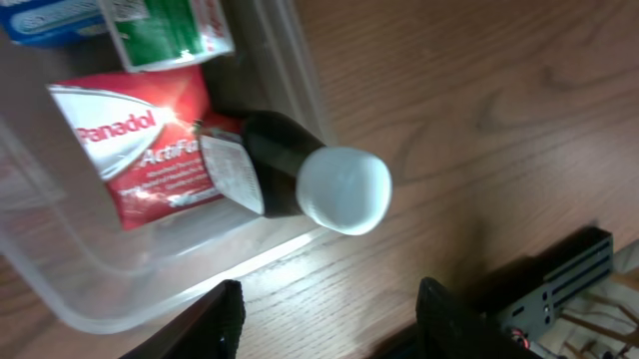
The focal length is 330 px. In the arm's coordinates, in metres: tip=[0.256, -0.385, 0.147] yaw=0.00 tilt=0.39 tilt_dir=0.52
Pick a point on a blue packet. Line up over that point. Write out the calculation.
Blue packet: at (45, 23)
Going straight down, the gripper lands at: (278, 222)
Offset right in the picture ≈ -0.100 m
Offset up in the picture ≈ 0.090 m
Picture right, in the arm's axes = (cos(yaw), sin(yaw)) = (cos(0.00), sin(0.00)) = (1.000, 0.000)
Picture up, in the arm's axes = (-sin(yaw), cos(yaw)) = (0.000, 1.000)
Move = offset right · picture right + offset up · picture up = -0.100 · (1.000, 0.000) + 0.090 · (0.000, 1.000) = (-0.100, 0.090) m
Target = tip + move = (0.256, -0.385) + (-0.100, 0.090) = (0.156, -0.295) m
Length of the move = √((-0.100)² + 0.090²) = 0.135 m
Lined up before moving (within 0.02 m)? 0.135 ≥ 0.02, so no
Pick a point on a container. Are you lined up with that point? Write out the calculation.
Container: at (112, 277)
Going straight down, the gripper lands at: (278, 222)
Offset right in the picture ≈ -0.101 m
Offset up in the picture ≈ -0.070 m
Picture right, in the arm's axes = (cos(yaw), sin(yaw)) = (cos(0.00), sin(0.00)) = (1.000, 0.000)
Picture up, in the arm's axes = (-sin(yaw), cos(yaw)) = (0.000, 1.000)
Move = offset right · picture right + offset up · picture up = -0.101 · (1.000, 0.000) + (-0.070) · (0.000, 1.000) = (-0.101, -0.070) m
Target = tip + move = (0.256, -0.385) + (-0.101, -0.070) = (0.155, -0.455) m
Length of the move = √((-0.101)² + (-0.070)²) = 0.123 m
Lined up (within 0.02 m)? 0.123 ≥ 0.02, so no
